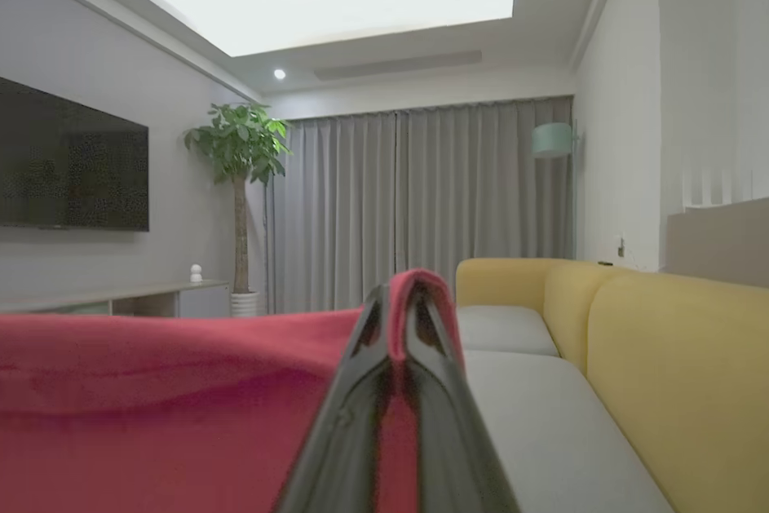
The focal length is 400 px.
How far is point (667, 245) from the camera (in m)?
1.552
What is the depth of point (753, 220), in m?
1.005
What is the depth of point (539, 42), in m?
3.067
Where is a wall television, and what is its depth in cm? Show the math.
Position in the image: (28, 157)
Edges: (25, 228), (31, 87)
Span in pixels = √((31 - 25)² + (228 - 87)²) = 141 px
Physical span ≈ 70.8 cm
Depth = focal length · physical span / span in pixels = 400 · 70.8 / 141 = 200.9 cm
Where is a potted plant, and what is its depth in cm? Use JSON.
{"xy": [240, 149], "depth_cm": 319.5}
